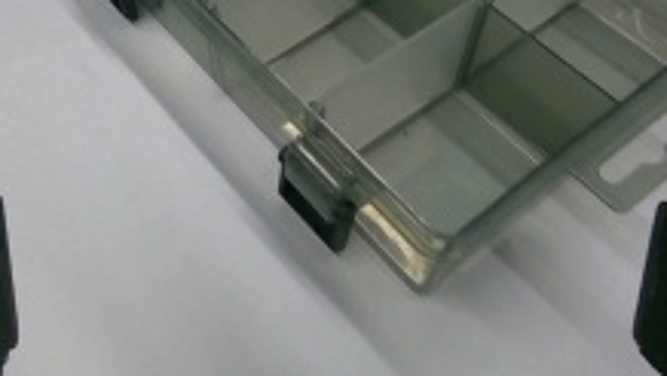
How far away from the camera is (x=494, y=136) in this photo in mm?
218

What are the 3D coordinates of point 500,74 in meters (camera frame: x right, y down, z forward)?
(0.050, -0.035, 0.209)

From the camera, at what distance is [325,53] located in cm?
23.3

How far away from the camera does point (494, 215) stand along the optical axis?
161 millimetres

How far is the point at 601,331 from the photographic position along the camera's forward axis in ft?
0.627

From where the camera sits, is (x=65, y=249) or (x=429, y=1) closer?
(x=65, y=249)

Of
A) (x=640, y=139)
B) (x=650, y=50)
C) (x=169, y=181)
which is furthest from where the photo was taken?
(x=650, y=50)

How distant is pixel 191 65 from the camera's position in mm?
232

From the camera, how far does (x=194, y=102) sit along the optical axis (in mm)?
224

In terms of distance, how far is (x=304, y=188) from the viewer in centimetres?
18.2

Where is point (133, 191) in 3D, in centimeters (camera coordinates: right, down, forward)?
(-6.4, 0.1, 20.6)

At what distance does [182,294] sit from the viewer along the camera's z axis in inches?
7.47

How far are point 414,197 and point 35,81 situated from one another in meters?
0.137

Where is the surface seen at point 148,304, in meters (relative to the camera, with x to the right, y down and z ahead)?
(-0.054, 0.034, 0.188)

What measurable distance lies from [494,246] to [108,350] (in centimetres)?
11.5

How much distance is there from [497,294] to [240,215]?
0.079 meters

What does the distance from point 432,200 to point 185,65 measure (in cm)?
9.8

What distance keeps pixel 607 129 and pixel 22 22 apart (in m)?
0.202

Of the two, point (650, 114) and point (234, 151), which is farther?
point (234, 151)

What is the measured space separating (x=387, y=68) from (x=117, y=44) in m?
0.108

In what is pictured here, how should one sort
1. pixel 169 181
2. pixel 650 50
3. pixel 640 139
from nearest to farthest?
1. pixel 640 139
2. pixel 169 181
3. pixel 650 50

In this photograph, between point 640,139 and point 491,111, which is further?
point 491,111

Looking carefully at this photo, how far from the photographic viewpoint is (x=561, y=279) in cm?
19.8
